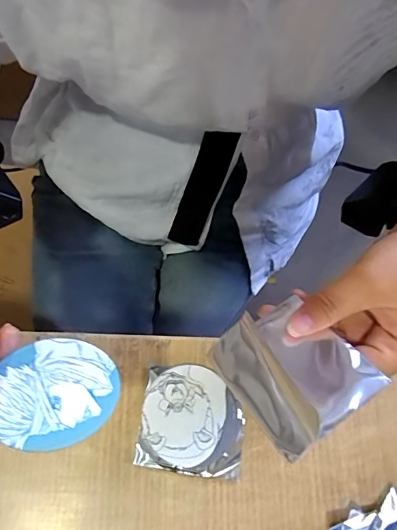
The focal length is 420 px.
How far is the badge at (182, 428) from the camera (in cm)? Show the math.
Edges: (188, 363), (189, 475)
Physical size ≈ 7.5 cm
Size in pixels = √((189 - 188)² + (475 - 363)²) = 112 px
Depth = focal length · physical size / size in pixels = 420 · 7.5 / 112 = 28.1 cm
